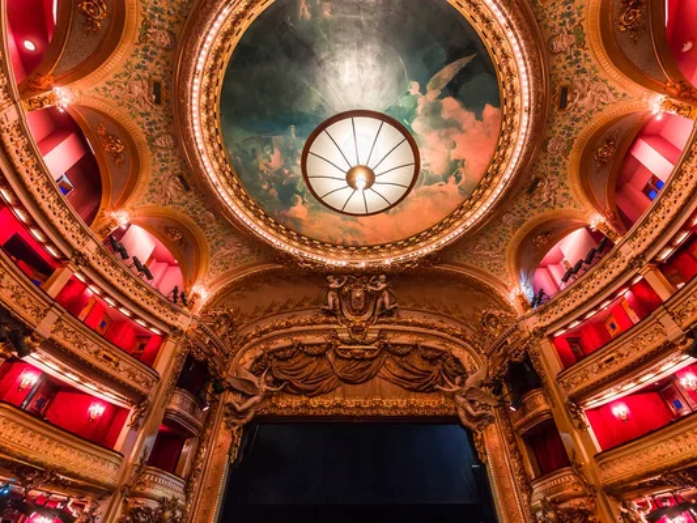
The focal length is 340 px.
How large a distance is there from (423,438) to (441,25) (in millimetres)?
14711

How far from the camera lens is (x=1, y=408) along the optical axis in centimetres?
626

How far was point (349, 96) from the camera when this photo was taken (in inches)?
398

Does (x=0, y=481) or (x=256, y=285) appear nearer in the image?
(x=0, y=481)

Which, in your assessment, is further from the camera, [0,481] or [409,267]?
[409,267]

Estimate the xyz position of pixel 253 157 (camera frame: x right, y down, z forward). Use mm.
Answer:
(-3064, -3346, 11118)

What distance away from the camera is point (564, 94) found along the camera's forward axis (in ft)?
29.8

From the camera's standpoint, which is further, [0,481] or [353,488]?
[353,488]

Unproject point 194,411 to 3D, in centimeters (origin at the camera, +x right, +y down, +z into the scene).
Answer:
(-456, 444, 1025)

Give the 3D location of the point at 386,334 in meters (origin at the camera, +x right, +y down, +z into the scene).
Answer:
(1.51, 2.87, 13.48)

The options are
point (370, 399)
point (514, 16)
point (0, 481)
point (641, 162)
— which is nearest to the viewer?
point (0, 481)

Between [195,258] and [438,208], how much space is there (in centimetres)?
887

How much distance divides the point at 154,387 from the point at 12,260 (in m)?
4.54

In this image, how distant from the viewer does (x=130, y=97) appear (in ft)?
29.9

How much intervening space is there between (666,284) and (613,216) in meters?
2.72

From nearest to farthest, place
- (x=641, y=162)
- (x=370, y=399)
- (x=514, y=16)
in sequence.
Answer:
1. (x=514, y=16)
2. (x=641, y=162)
3. (x=370, y=399)

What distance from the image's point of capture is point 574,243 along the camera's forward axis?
1170cm

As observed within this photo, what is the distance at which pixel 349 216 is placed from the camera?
41.2 ft

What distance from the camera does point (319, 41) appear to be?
9287 mm

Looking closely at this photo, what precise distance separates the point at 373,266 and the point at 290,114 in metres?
6.01

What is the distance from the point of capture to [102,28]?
26.7 ft

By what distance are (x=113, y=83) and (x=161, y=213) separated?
3773 mm

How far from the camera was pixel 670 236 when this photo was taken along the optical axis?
7554 mm
